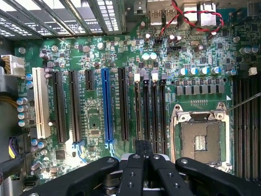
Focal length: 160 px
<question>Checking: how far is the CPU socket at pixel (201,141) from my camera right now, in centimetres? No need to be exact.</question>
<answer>Depth: 21 centimetres.</answer>
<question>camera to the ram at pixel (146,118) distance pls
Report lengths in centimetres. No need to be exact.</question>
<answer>I'd estimate 21 centimetres.</answer>
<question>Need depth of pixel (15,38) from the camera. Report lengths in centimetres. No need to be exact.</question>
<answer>Maybe 20 centimetres.</answer>
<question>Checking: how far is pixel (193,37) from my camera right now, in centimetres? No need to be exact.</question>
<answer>Close to 20 centimetres.</answer>
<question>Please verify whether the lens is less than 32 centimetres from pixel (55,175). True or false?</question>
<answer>True.</answer>
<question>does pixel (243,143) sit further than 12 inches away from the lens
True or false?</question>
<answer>False.</answer>
